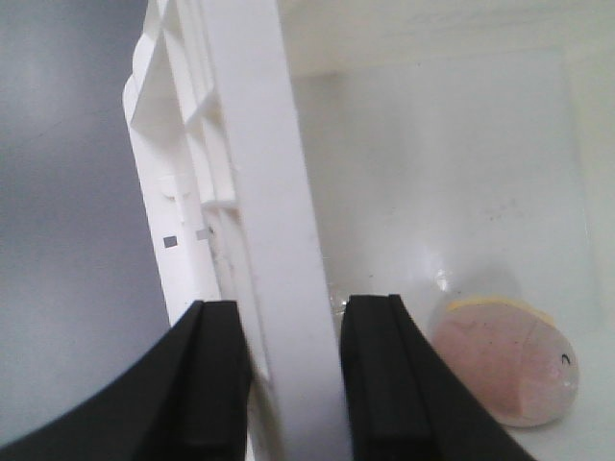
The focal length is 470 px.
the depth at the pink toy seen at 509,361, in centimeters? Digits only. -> 27.8
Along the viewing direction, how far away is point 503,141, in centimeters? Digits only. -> 39.4
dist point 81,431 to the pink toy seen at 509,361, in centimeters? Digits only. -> 26.9
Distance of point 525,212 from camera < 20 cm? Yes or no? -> No
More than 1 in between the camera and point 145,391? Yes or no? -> Yes
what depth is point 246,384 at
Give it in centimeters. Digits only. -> 9.2
